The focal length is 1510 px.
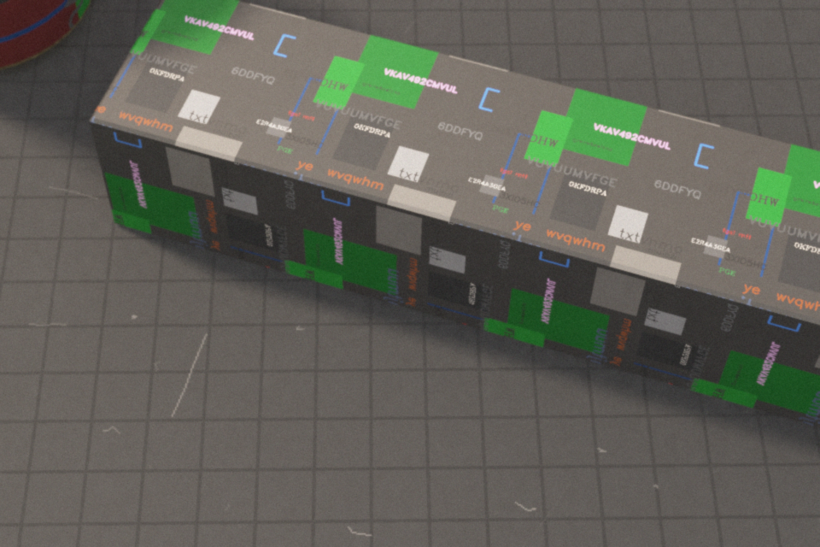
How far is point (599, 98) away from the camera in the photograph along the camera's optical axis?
355mm

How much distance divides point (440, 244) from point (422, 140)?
0.96 inches

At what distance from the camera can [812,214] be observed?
1.107 feet

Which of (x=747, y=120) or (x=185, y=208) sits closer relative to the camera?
(x=185, y=208)

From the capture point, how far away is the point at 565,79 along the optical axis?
1.359 feet

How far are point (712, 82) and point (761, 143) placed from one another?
0.228 ft

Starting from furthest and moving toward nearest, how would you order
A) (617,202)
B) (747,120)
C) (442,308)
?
(747,120) → (442,308) → (617,202)

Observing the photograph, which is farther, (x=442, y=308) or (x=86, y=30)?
(x=86, y=30)

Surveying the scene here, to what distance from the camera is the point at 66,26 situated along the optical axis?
0.412 metres

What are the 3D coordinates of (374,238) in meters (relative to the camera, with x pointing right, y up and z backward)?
(-0.008, 0.008, -0.351)

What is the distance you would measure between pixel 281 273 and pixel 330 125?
46 mm

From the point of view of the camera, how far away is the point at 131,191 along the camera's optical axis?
0.369m

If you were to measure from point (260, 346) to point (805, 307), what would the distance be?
128mm

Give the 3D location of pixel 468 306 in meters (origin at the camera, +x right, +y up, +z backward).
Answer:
(0.014, -0.008, -0.361)

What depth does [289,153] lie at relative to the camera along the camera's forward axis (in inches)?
13.58

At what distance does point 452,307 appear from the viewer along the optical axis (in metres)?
0.364

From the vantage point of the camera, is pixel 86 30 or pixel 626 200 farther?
pixel 86 30

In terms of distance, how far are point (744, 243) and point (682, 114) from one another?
0.083 m

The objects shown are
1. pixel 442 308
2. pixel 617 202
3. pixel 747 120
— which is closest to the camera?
pixel 617 202

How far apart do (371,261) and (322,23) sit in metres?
0.060

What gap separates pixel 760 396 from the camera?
0.352 metres

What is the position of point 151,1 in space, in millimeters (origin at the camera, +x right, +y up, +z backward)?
(-73, 77, -428)

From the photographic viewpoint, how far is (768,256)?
13.03 inches
